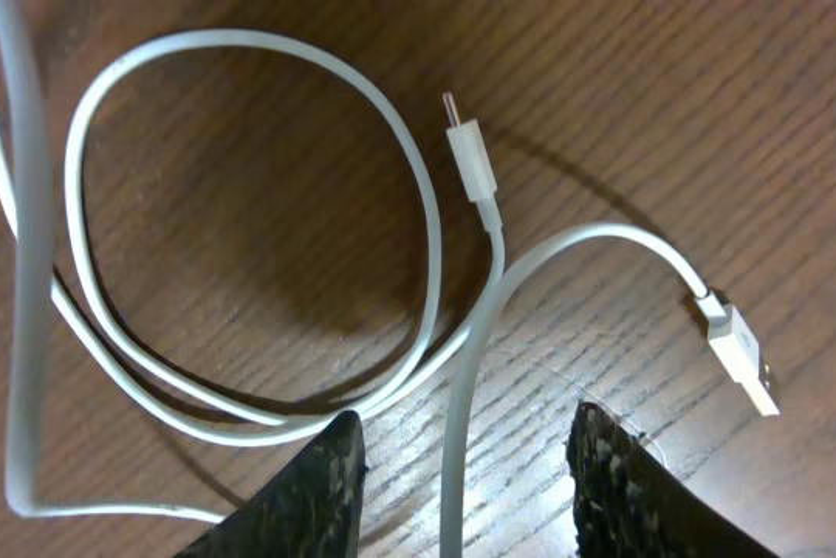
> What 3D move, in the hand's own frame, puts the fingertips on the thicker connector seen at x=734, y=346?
right: 7 cm, then up: 0 cm, then forward: 3 cm
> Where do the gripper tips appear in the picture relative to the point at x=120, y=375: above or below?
below
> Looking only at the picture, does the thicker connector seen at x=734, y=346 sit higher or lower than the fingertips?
higher
